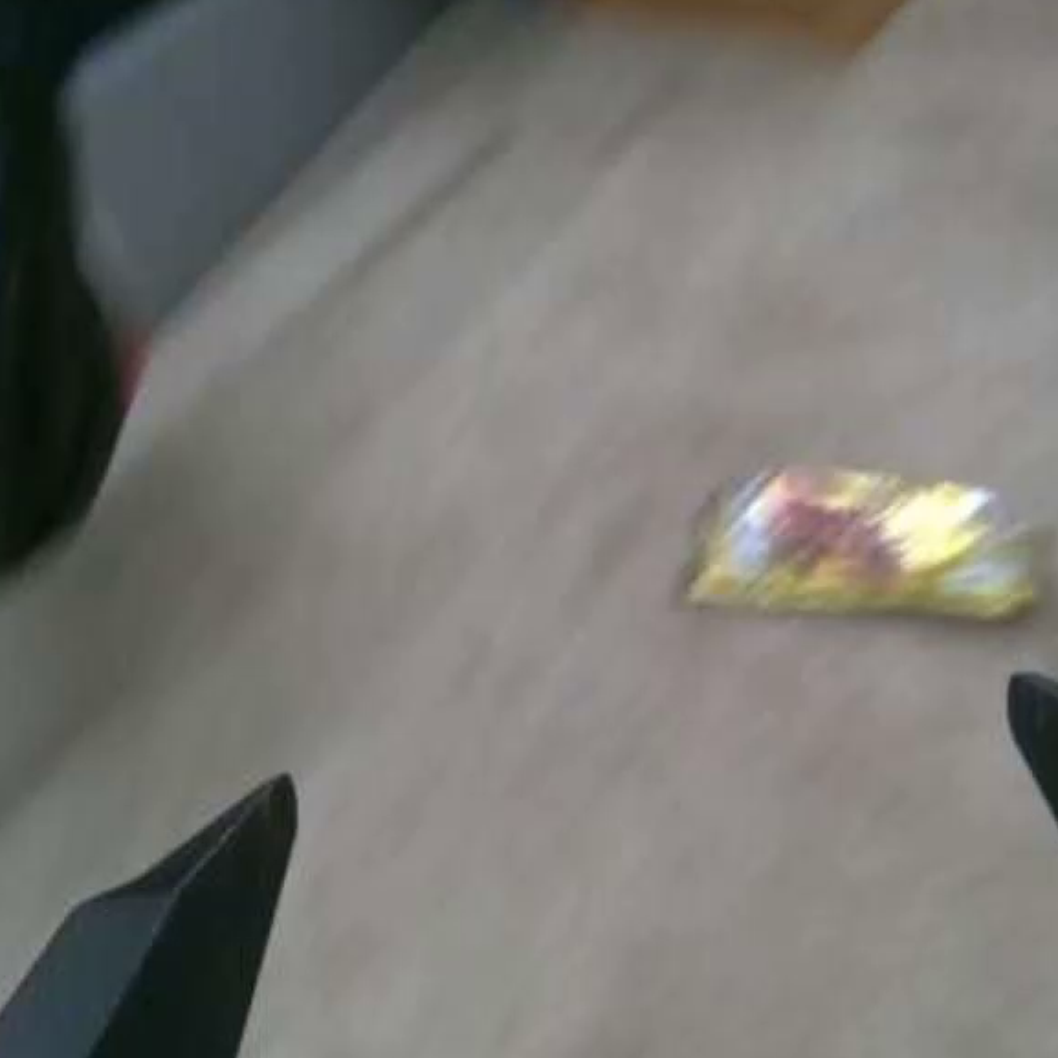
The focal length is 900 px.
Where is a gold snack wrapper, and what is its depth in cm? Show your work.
Position in the image: (796, 538)
Endpoints: (699, 535), (1047, 549)
Size in the image = sqrt((1047 - 699)^2 + (549 - 535)^2) = 348 px
True size: about 19.7 cm
Distance = focal length * true size / size in the image = 900 * 19.7 / 348 = 50.9 cm
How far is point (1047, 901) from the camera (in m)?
0.402
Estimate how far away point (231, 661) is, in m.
0.583
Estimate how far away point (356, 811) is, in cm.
50.0
